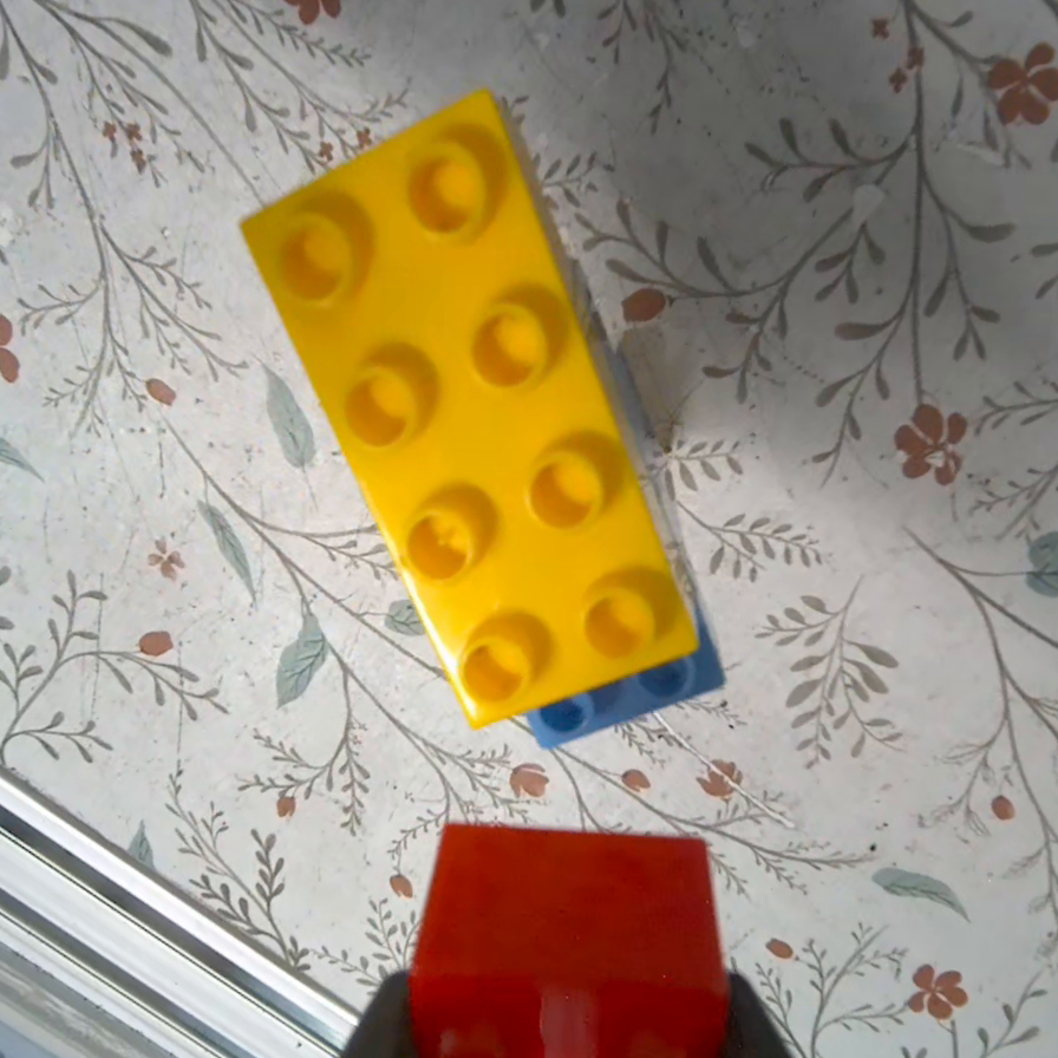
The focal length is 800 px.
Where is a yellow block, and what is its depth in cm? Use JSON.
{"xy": [406, 253], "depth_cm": 8.7}
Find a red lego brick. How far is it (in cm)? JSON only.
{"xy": [572, 957], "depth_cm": 8.3}
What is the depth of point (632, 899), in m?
0.089
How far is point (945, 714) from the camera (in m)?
0.223
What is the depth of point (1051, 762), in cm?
22.5
